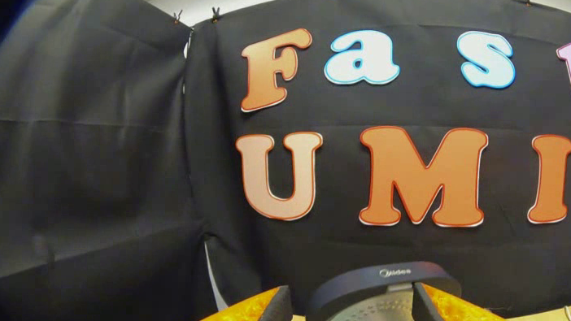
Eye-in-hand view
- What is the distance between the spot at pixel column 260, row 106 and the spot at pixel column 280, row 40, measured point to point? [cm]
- 28.3 cm.
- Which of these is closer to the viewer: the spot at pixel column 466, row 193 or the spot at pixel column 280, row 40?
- The spot at pixel column 466, row 193.
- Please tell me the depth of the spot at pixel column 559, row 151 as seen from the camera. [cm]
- 42.2 cm.
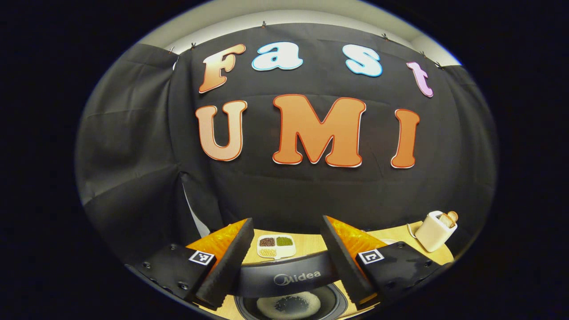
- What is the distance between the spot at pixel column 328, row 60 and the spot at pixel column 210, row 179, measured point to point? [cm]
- 90.2 cm.
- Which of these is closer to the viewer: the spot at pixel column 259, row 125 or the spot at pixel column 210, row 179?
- The spot at pixel column 259, row 125.
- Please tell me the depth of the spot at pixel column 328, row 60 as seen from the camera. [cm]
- 41.3 cm.
